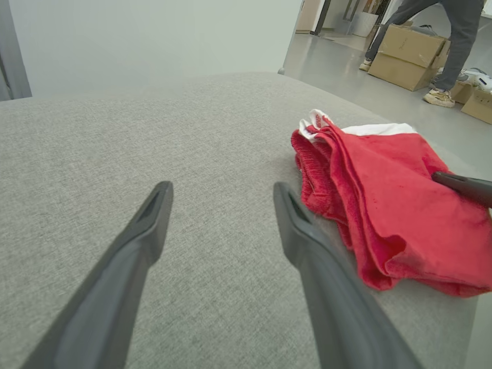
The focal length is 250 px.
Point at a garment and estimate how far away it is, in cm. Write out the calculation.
Pixel: (389, 204)
Edges: (311, 119), (472, 296)
Size in the image = √((472 - 311)² + (296 - 119)²) = 239 px
True size ≈ 18.9 cm
Distance from the camera = focal length · true size / size in the image = 250 · 18.9 / 239 = 19.8 cm
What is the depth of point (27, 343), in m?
0.11
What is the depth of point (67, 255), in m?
0.14
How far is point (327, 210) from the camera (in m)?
0.21
